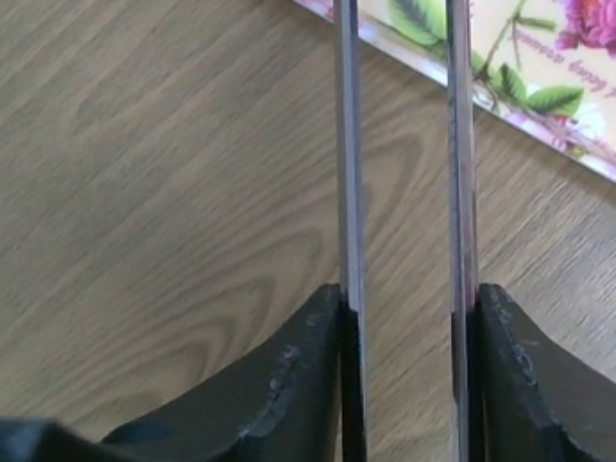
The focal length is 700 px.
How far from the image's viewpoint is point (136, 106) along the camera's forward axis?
0.222 metres

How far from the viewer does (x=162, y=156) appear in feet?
0.721

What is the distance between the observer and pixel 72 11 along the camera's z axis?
22.7 centimetres

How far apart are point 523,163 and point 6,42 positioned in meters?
0.163

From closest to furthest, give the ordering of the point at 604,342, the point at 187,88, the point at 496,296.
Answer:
the point at 496,296, the point at 604,342, the point at 187,88

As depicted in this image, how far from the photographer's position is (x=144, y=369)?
215 mm

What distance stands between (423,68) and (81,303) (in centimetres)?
12.3

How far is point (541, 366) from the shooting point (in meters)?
0.095

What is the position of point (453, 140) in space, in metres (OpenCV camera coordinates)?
(0.044, -0.027, 0.208)

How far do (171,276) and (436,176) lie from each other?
0.084 meters

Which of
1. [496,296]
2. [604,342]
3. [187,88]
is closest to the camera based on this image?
[496,296]

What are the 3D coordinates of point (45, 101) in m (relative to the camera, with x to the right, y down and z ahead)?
(-0.079, -0.040, 0.226)

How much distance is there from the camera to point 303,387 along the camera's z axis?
100mm

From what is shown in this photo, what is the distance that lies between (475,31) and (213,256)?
0.342 ft

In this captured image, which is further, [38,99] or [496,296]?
[38,99]

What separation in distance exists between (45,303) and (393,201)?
10.7cm

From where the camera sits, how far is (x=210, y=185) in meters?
0.217

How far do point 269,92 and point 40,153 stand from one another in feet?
0.234

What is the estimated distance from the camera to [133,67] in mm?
223

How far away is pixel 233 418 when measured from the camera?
8.3cm

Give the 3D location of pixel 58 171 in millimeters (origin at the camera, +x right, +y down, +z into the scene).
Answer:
(-74, -18, 224)

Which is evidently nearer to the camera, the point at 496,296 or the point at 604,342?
the point at 496,296
